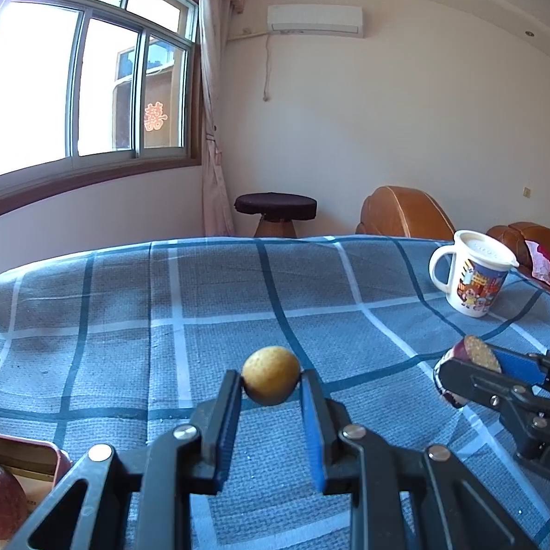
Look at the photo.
farther item, the small round yellow-brown fruit @ column 271, row 373 vs the cartoon mug @ column 482, row 262 = cartoon mug
Euclidean the cartoon mug @ column 482, row 262–the small round yellow-brown fruit @ column 271, row 373 (m) = 0.321
estimated width of the small round yellow-brown fruit @ column 271, row 373 (m) = 0.023
